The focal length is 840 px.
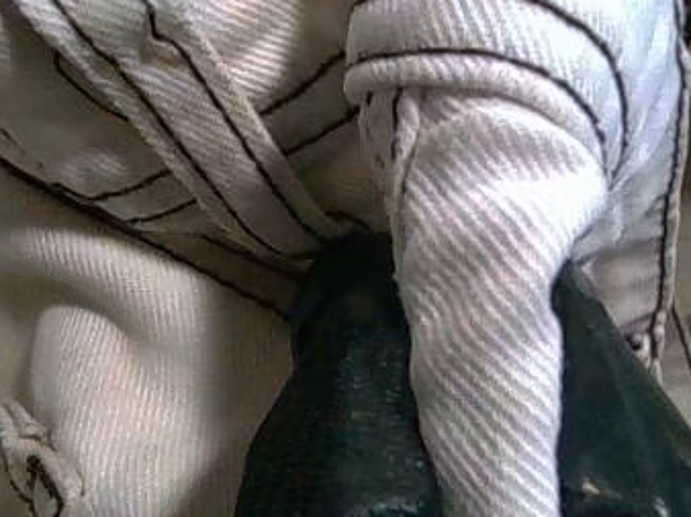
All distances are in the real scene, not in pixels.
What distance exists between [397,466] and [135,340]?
5.1 centimetres

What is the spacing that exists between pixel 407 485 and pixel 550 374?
0.51 inches

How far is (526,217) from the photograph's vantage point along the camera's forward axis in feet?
0.201

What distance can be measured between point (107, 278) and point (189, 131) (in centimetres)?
2.2

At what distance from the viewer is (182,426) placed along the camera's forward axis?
3.76 inches

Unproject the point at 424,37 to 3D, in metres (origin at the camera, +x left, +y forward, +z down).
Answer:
(-0.007, 0.068, -0.018)

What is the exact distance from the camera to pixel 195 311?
9.9 cm

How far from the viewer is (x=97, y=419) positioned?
0.330ft

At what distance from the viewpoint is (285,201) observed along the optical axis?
97mm

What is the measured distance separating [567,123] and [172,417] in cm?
5.6

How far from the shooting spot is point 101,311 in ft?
0.340

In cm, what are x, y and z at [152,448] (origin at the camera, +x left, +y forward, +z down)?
(2.2, 9.6, 2.2)

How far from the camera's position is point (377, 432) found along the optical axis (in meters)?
0.061

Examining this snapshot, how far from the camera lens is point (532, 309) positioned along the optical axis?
6.1 cm

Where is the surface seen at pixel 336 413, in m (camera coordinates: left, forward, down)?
(0.001, 0.063, 0.012)

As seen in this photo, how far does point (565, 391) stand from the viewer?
0.061 m

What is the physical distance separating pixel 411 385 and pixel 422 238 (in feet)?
0.037
